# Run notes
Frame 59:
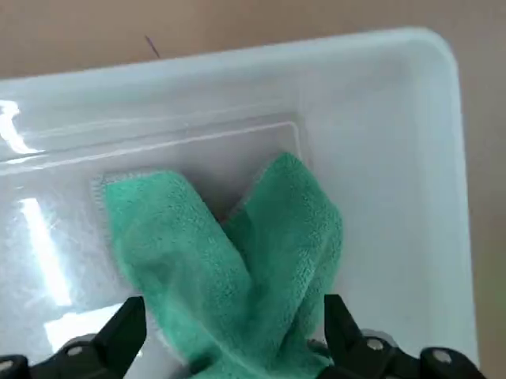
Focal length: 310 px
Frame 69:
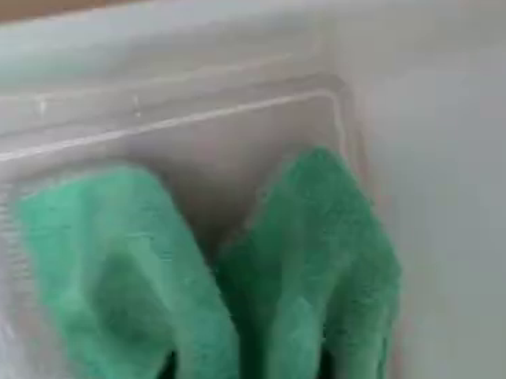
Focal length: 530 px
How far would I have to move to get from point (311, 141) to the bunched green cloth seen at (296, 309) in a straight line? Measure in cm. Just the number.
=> 7.0
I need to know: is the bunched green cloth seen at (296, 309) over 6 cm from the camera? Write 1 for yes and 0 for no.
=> 1
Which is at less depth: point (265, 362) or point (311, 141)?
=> point (265, 362)
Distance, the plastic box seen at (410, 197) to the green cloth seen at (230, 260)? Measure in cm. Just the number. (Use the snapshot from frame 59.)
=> 14.3
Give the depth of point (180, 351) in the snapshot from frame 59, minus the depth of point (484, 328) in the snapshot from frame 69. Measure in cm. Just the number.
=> -3.7
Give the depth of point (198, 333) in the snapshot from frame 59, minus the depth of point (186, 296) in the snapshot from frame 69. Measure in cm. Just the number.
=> 2.4
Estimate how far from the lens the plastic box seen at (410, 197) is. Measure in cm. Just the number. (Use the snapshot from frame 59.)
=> 21.7
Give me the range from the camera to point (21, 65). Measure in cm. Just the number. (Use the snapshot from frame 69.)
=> 16.2
